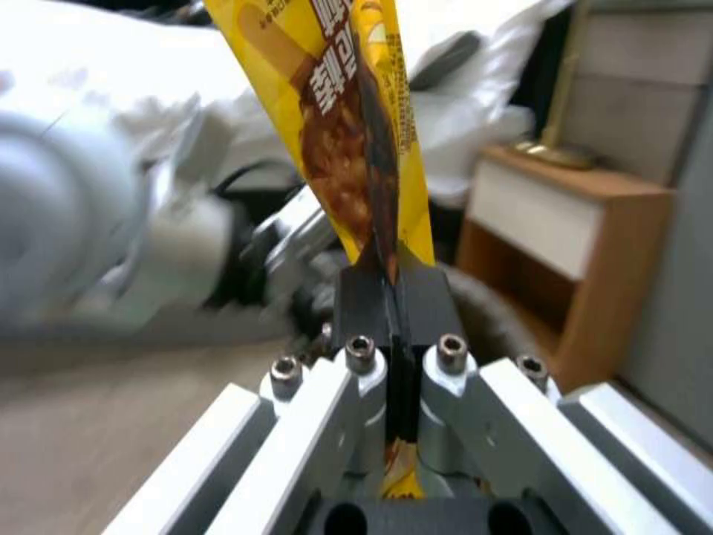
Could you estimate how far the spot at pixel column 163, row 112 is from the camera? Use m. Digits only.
0.667
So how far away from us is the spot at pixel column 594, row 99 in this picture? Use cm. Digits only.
106.4
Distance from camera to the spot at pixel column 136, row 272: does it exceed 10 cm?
yes
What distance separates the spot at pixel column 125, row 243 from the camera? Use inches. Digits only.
9.2
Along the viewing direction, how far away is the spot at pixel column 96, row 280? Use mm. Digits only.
233
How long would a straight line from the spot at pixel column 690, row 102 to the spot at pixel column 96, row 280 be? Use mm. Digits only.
1203
